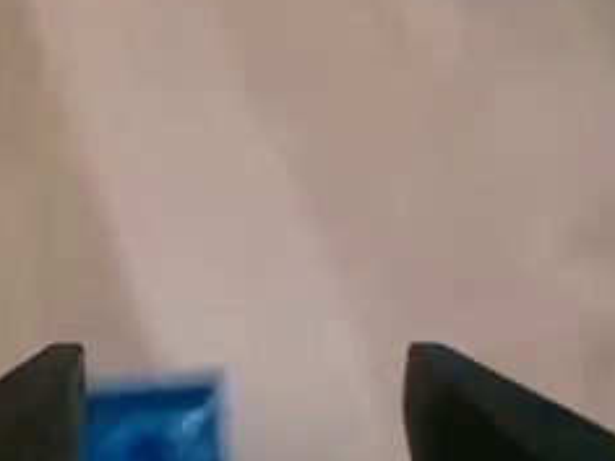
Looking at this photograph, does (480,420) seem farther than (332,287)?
No

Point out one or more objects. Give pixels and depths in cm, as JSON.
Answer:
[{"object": "small blue cube", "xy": [160, 459], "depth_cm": 17.1}]

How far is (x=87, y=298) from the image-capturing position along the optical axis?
0.20 metres

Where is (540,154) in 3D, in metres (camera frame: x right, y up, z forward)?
(0.057, 0.019, 0.225)

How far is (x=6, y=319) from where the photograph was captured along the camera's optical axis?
19.7 centimetres

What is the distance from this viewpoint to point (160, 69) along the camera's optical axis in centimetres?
22.3

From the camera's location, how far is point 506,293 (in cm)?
21.2

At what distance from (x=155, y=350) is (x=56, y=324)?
0.03 meters

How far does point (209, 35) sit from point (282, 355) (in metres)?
0.09

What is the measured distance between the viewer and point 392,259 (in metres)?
0.21

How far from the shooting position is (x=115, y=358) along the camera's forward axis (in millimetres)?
197

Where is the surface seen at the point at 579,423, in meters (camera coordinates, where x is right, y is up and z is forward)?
(0.026, -0.019, 0.087)

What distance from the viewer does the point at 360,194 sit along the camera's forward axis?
0.712 feet

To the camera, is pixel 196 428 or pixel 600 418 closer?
pixel 196 428

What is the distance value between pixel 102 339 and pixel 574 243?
116 millimetres

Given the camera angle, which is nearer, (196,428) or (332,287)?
(196,428)

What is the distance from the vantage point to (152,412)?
6.87 inches
